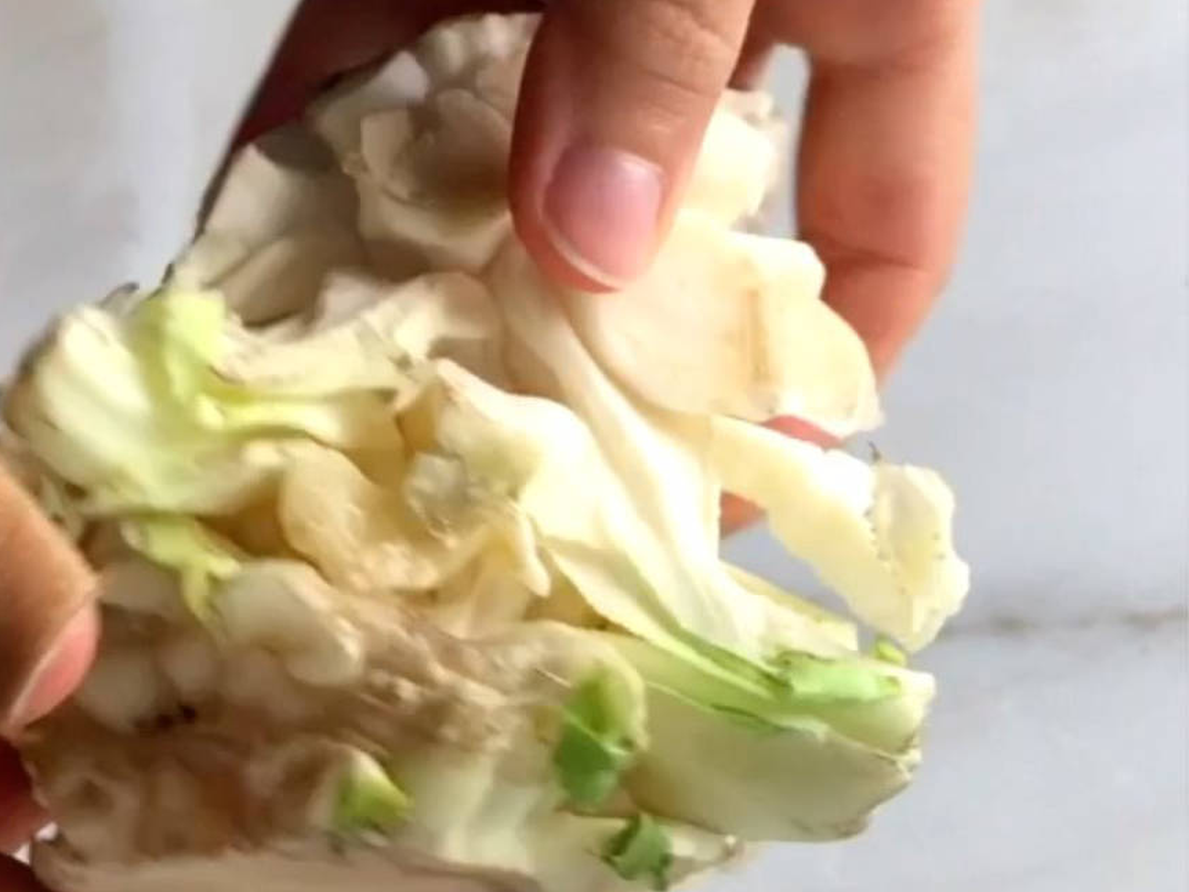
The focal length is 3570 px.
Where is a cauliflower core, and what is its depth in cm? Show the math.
Pixel: (466, 551)
Endpoints: (28, 738), (935, 479)
Size in the image = sqrt((935 - 28)^2 + (738 - 479)^2) = 943 px
Physical size: about 11.2 cm
Depth = focal length * physical size / size in the image = 3570 * 11.2 / 943 = 42.4 cm
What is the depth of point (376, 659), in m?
0.41
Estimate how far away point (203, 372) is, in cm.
41.6
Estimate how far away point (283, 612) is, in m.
0.41
